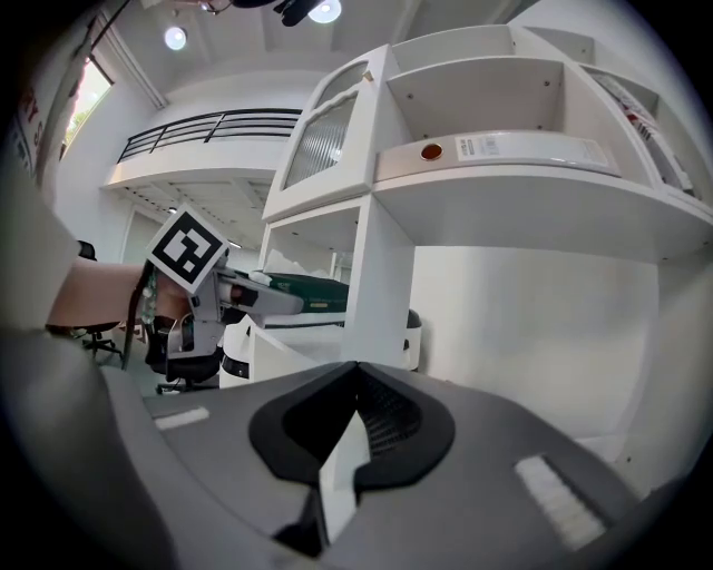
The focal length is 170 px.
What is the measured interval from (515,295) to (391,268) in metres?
0.68

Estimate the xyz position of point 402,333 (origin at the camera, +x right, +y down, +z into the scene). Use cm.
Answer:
(9.6, 11.6, 35.2)

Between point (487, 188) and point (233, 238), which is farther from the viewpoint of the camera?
point (233, 238)

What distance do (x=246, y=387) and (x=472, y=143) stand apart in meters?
0.29

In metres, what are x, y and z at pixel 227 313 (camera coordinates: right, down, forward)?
(-0.162, 0.041, 0.176)

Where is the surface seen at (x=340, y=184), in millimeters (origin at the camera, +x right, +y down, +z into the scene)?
(-27, -141, 225)

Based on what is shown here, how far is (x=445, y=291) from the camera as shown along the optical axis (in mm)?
1037

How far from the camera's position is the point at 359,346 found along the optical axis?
0.21 metres

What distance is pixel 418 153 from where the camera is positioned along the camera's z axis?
0.18 m

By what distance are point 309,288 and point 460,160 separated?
0.25 metres

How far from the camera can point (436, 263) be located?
1171 millimetres

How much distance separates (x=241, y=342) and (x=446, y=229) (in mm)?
1024

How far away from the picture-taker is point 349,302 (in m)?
0.21

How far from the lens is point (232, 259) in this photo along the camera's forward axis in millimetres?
4764

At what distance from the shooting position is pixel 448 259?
41.34 inches

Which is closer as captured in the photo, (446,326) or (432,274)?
(446,326)

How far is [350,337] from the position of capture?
0.20 m

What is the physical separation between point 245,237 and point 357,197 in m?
5.60

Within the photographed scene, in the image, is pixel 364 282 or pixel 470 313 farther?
pixel 470 313

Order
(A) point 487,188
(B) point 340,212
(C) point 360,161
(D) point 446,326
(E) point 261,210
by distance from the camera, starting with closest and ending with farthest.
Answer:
(A) point 487,188 → (C) point 360,161 → (B) point 340,212 → (D) point 446,326 → (E) point 261,210

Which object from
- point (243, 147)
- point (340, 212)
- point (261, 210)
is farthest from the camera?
point (261, 210)

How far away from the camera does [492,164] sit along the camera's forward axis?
130mm

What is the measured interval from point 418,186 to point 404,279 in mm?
197
